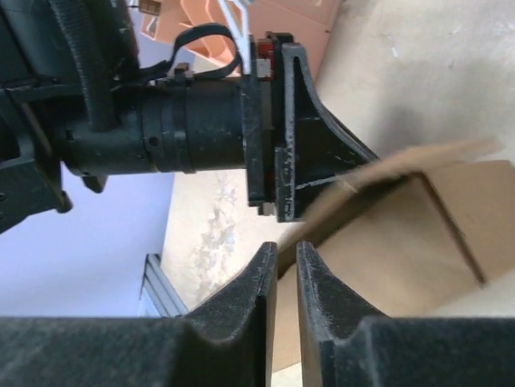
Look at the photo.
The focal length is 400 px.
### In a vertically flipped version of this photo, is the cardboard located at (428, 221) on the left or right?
Right.

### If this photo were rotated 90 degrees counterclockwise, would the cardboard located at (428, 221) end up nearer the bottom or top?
Top.

